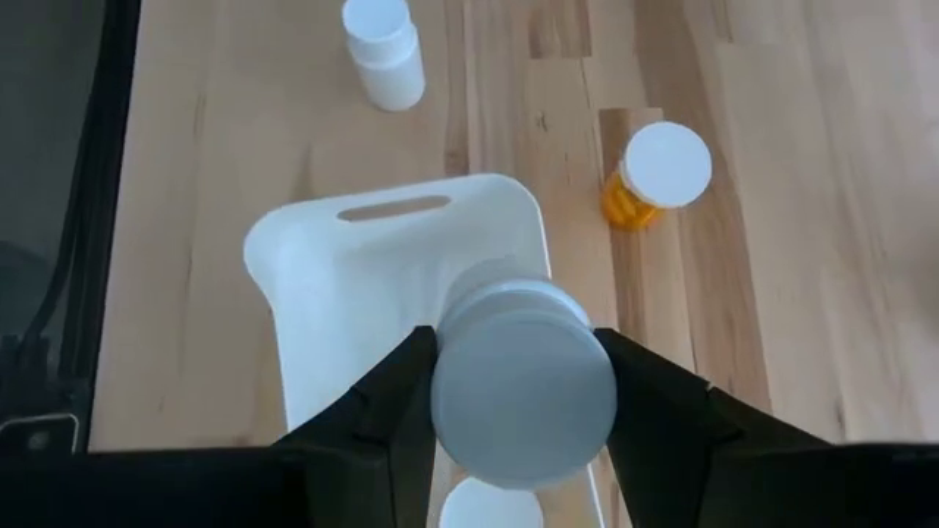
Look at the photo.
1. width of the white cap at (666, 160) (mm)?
45 mm
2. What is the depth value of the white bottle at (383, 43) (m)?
0.256 m
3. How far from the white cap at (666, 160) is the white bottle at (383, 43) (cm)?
16.3 cm
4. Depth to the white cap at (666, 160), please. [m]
0.243 m
